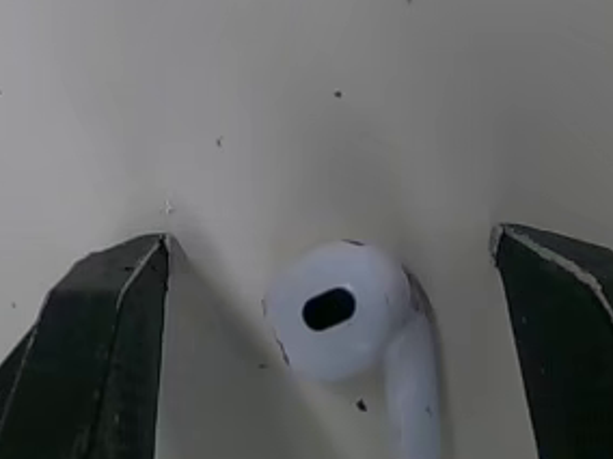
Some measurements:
Estimate the distance from the camera to the point at column 223, row 20.
[A] 0.047 meters
[B] 0.099 meters
Answer: [B] 0.099 meters
Estimate the distance from the camera to the point at column 443, row 80.
[A] 0.210 meters
[B] 0.100 meters
[C] 0.048 meters
Answer: [B] 0.100 meters
Estimate the distance from the camera to the point at column 439, row 175.
[A] 0.193 meters
[B] 0.686 meters
[C] 0.364 meters
[D] 0.102 meters
Answer: [D] 0.102 meters
Estimate the distance from the camera to the point at column 540, row 322.
[A] 0.174 meters
[B] 0.662 meters
[C] 0.090 meters
[D] 0.340 meters
Answer: [C] 0.090 meters
Estimate the distance from the camera to the point at column 39, row 214.
[A] 0.104 meters
[B] 0.025 meters
[C] 0.040 meters
[D] 0.064 meters
Answer: [A] 0.104 meters
Estimate the distance from the camera to the point at column 279, row 199.
[A] 0.147 meters
[B] 0.103 meters
[C] 0.072 meters
Answer: [B] 0.103 meters
How much distance separates the camera from the point at column 52, row 317?
[A] 0.046 meters
[B] 0.077 meters
[C] 0.017 meters
[D] 0.028 meters
Answer: [B] 0.077 meters
